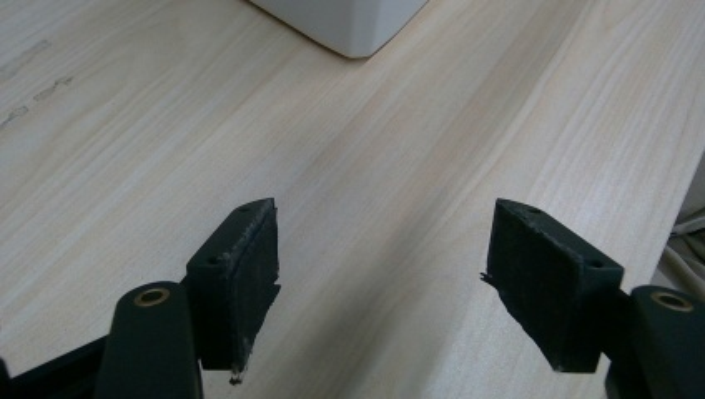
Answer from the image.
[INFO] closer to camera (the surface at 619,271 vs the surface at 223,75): surface at 619,271
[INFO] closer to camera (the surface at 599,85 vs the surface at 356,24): surface at 356,24
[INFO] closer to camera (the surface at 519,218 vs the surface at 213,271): surface at 213,271
